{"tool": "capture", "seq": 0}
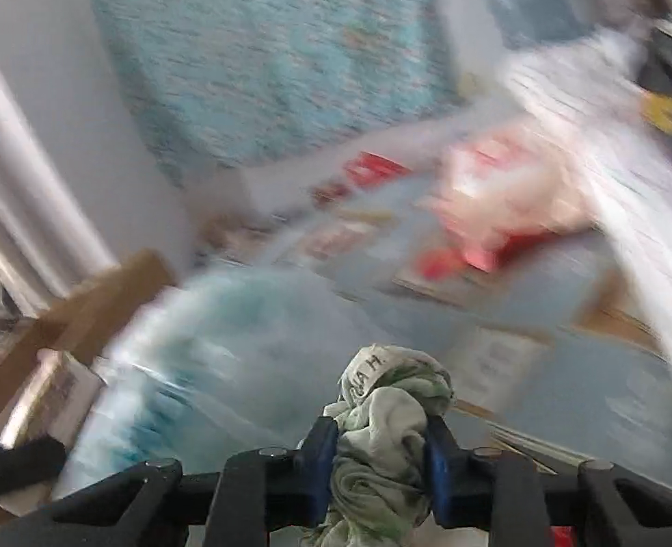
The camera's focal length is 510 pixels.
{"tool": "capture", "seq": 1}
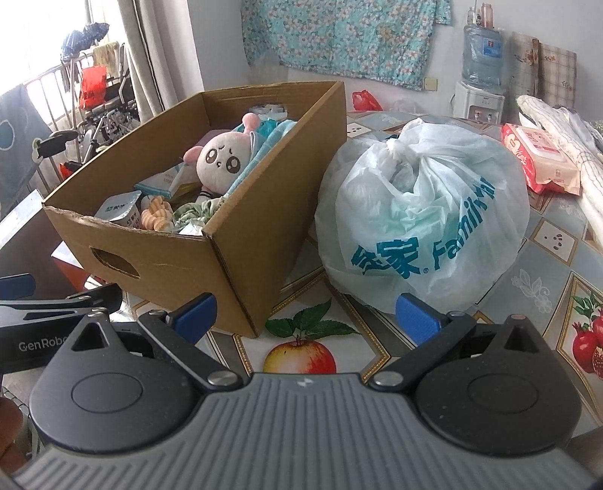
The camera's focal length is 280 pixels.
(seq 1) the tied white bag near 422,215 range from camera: 19.6cm
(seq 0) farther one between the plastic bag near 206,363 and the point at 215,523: the plastic bag near 206,363
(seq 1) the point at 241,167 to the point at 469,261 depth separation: 15.2cm
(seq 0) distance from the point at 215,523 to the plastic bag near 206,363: 22.7cm
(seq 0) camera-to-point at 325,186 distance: 218.6cm
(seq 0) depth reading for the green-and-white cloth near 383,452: 11.6cm
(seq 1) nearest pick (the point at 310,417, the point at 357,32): the point at 310,417
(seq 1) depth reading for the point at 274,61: 181.8cm
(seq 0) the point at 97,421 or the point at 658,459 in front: the point at 658,459
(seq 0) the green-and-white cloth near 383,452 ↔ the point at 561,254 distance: 29.7cm
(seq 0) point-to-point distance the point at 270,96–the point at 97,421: 193.1cm
